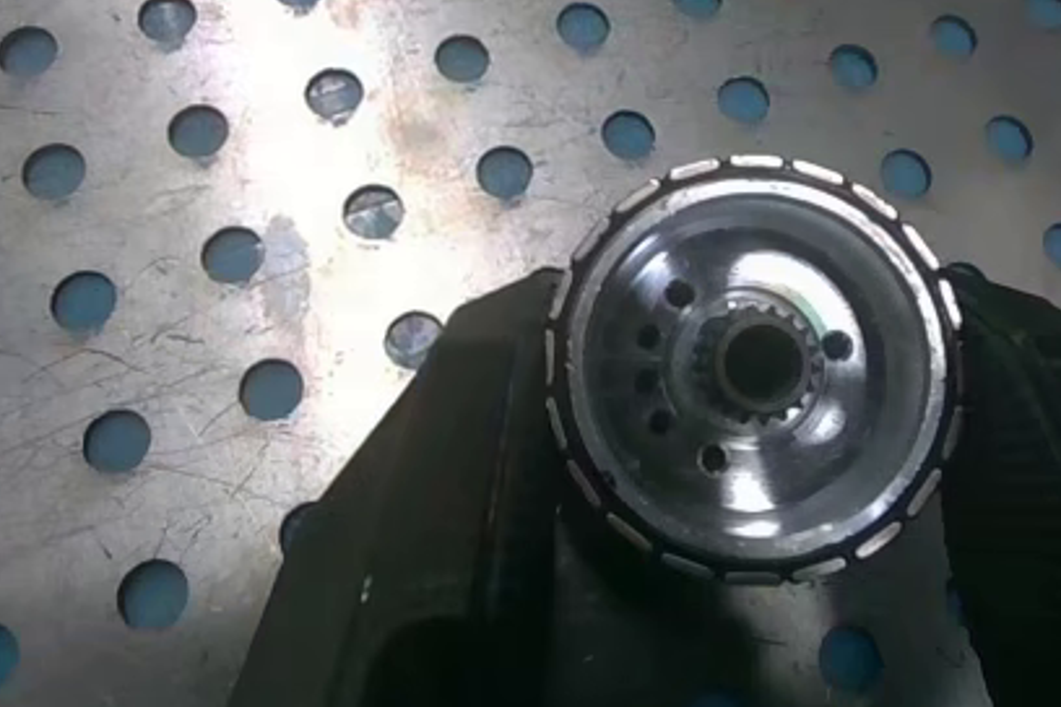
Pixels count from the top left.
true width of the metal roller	1.4 inches.
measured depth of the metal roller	3.7 inches.
